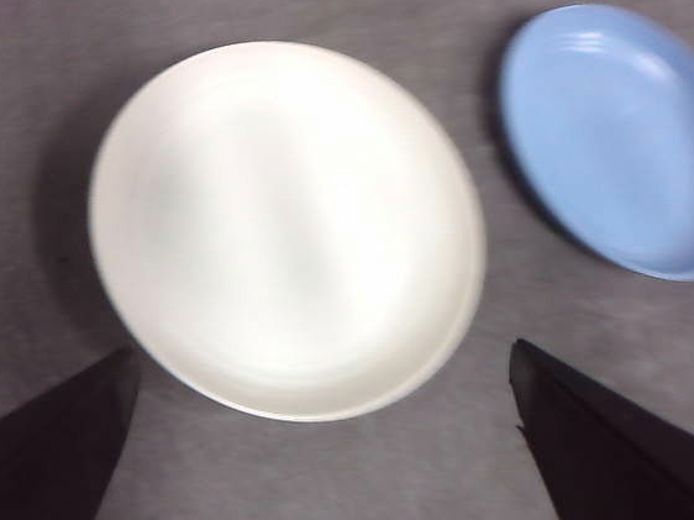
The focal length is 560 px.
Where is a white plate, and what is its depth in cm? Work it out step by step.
Position in the image: (287, 230)
Endpoints: (103, 139), (470, 323)
Apparent size = √((470 - 103)² + (323 - 139)²) = 411 px
Actual size ≈ 20.7 cm
Distance from the camera = focal length × actual size / apparent size = 560 × 20.7 / 411 = 28.2 cm
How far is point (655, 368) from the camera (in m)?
0.351
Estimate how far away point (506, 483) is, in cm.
30.0
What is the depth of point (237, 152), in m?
0.315
